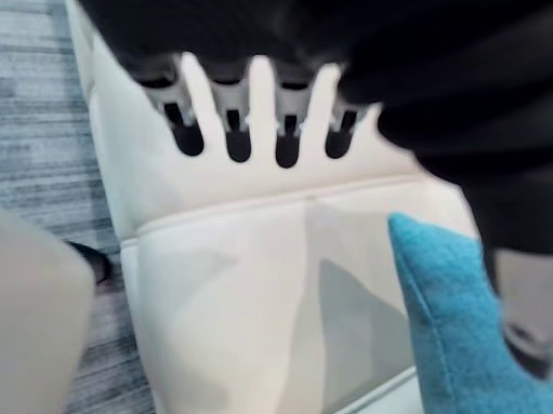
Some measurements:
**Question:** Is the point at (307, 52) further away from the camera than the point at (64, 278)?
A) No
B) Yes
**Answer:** A)

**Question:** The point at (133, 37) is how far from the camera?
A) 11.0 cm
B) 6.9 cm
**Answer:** B)

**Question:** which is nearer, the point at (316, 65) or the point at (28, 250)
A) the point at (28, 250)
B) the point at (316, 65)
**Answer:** B)

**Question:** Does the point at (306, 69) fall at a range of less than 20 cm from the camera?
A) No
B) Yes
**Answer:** B)

